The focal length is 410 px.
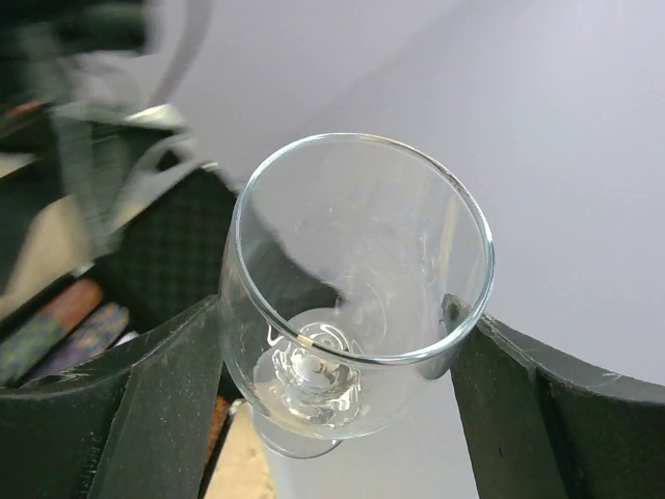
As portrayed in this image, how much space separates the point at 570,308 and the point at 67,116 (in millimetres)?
567

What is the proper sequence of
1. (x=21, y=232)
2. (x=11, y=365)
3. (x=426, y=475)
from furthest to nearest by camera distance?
1. (x=426, y=475)
2. (x=11, y=365)
3. (x=21, y=232)

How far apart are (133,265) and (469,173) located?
19.58 inches

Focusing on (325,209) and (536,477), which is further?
(325,209)

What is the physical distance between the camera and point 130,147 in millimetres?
260

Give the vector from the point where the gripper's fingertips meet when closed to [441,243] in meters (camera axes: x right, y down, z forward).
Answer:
(0.040, -0.023, 0.008)

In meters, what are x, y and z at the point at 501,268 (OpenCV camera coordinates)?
(0.228, 0.018, 0.579)

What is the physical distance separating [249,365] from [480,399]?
7.2cm

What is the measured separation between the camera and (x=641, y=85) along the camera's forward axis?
531mm

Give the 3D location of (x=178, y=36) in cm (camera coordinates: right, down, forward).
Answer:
(-21.8, -29.4, 54.3)

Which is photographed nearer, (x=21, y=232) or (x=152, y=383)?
(x=152, y=383)

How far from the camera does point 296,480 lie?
66.1 centimetres

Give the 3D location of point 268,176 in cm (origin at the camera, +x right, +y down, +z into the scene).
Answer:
(-2.4, -2.7, 13.8)

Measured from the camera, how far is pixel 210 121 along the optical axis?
2.253 feet

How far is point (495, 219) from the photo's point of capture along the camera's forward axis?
59.2cm

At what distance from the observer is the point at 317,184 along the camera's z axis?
154 millimetres

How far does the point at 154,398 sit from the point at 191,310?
4.5 cm

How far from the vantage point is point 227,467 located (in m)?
0.58

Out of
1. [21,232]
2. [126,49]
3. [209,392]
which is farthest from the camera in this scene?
[126,49]

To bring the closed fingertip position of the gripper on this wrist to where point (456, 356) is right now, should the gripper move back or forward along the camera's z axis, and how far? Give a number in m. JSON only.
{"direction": "back", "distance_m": 0.023}

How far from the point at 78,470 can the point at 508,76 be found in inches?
27.48

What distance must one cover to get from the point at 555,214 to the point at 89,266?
620 mm

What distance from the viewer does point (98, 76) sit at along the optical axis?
21.57 inches

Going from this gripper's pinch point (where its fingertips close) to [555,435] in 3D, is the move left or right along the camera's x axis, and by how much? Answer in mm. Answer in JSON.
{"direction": "right", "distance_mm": 38}

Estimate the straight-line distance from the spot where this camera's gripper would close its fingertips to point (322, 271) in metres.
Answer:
0.04

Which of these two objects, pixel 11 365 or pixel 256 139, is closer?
pixel 11 365

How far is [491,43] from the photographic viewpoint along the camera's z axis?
0.64m
